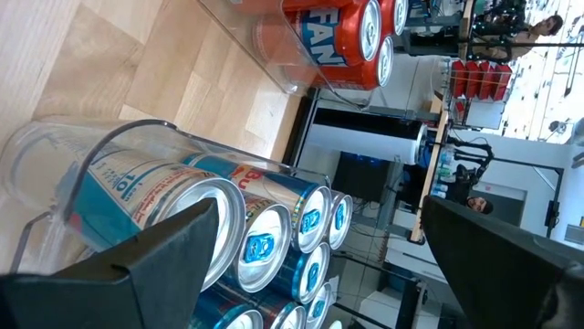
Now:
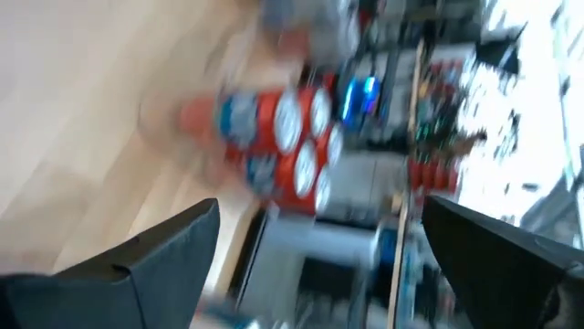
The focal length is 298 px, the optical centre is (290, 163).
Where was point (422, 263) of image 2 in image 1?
[455, 169]
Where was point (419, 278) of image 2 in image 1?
[452, 179]
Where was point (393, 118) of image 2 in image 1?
[444, 9]
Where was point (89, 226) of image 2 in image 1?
[142, 91]
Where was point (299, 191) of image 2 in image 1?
[363, 60]
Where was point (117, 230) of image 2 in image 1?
[170, 99]
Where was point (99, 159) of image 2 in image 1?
[141, 13]
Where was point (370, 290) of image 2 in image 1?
[400, 192]
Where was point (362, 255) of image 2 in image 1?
[401, 154]
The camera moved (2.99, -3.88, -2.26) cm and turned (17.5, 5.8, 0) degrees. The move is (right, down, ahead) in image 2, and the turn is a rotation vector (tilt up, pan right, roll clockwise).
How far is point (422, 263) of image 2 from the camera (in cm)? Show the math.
In image 1: (455, 169)
Lens distortion: small
With the camera's turn undone = (455, 169) rotated by (-17.5, -5.8, 0) degrees = (425, 261)
Shift in x = 425 - 422 = 3 px, too small to triangulate
Depth by eye ≈ 300.4 cm
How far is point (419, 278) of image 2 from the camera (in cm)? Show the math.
In image 1: (452, 179)
Lens distortion: small
With the camera's turn undone = (452, 179) rotated by (-17.5, -5.8, 0) degrees = (424, 272)
Shift in y = 272 - 278 = -6 px, too small to triangulate
Depth by eye ≈ 298.4 cm
